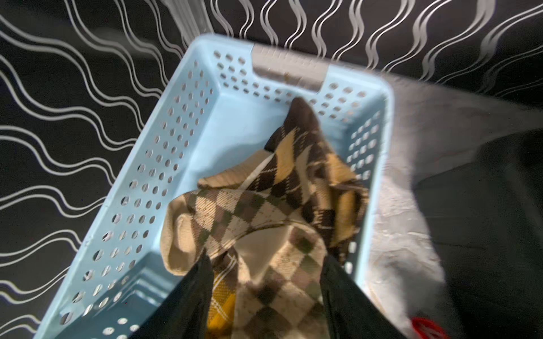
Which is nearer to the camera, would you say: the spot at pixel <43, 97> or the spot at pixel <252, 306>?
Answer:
the spot at pixel <252, 306>
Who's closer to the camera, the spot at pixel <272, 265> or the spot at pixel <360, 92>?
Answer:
the spot at pixel <272, 265>
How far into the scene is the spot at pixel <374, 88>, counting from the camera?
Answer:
~7.2 inches
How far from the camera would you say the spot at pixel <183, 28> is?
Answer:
~12.3 inches
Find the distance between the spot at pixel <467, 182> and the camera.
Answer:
~6.1 inches
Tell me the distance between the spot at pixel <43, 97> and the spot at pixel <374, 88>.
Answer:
~12.0 inches
